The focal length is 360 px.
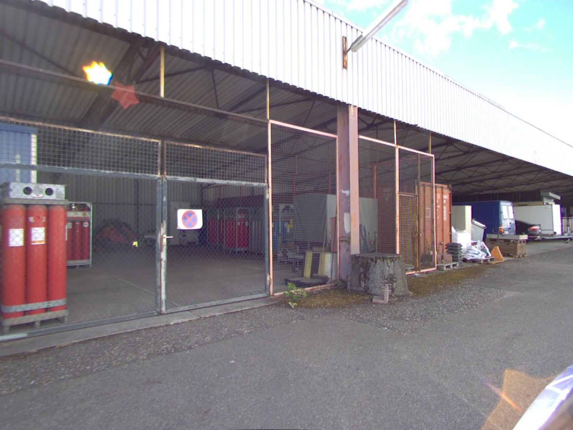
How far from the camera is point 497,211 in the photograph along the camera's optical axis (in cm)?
1679

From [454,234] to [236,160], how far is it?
34.9 feet

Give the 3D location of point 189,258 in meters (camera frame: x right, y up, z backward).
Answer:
(-3.57, -1.53, -12.87)

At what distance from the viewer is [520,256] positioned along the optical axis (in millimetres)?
14114

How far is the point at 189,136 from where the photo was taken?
47.6 ft

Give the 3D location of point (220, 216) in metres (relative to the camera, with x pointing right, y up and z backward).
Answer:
(-3.31, -0.07, -17.65)

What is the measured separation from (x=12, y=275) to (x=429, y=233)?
10786mm

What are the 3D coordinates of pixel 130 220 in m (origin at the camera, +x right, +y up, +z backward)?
(-8.21, -0.26, -18.33)

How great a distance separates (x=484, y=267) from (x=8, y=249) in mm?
11467

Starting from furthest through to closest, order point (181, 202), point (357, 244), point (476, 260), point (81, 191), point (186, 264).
point (181, 202)
point (81, 191)
point (476, 260)
point (186, 264)
point (357, 244)

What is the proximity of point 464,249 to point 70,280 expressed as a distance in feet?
40.3

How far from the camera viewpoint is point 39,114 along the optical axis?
1104 cm

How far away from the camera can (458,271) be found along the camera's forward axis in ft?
32.7

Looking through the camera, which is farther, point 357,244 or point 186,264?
point 186,264

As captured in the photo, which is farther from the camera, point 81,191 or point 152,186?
point 152,186

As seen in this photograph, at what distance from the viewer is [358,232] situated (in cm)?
859

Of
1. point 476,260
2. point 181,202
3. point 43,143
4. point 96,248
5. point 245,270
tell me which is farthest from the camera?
point 181,202

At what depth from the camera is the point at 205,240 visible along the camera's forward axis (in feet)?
63.5

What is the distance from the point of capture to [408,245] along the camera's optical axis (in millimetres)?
11284

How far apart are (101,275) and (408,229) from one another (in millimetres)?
7979

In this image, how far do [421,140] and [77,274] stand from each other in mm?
15798

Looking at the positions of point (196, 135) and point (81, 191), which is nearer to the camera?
point (196, 135)

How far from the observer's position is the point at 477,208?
17454mm
